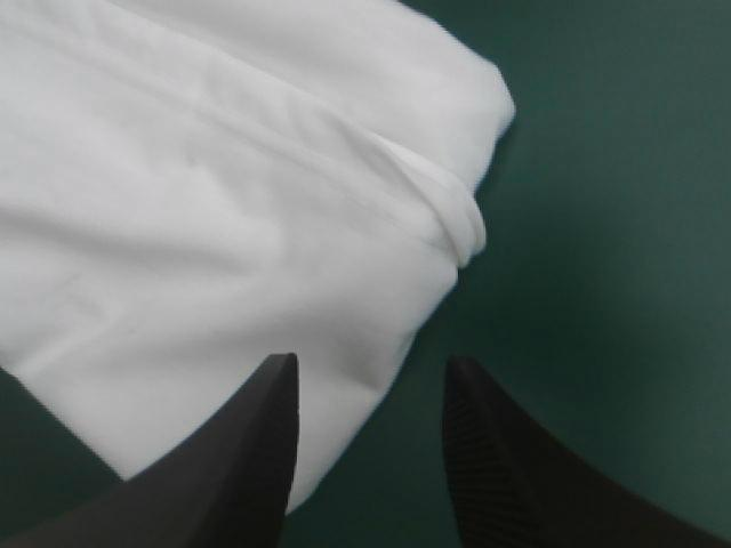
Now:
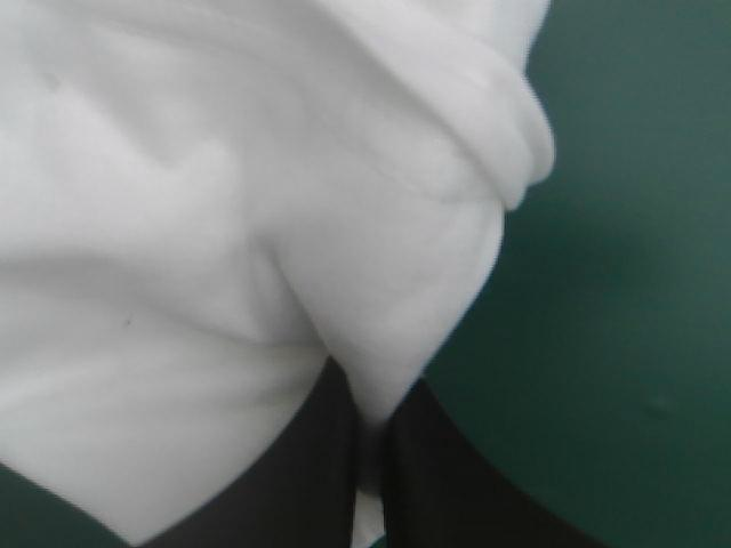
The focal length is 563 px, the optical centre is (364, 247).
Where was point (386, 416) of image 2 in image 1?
on the gripper
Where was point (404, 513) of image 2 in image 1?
on the gripper
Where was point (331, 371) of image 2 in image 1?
on the gripper
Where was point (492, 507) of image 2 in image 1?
on the gripper
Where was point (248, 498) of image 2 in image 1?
on the gripper
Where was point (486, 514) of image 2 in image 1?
on the gripper
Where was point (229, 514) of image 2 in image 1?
on the gripper
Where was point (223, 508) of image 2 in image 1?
on the gripper
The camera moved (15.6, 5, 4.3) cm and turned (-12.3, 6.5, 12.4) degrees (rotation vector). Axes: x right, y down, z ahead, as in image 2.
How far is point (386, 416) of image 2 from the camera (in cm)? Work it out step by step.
In image 1: it moves with the camera, so can't triangulate
Depth by eye ≈ 9.5 cm
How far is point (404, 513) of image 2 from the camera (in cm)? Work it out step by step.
In image 1: it moves with the camera, so can't triangulate
Depth by eye ≈ 6.6 cm
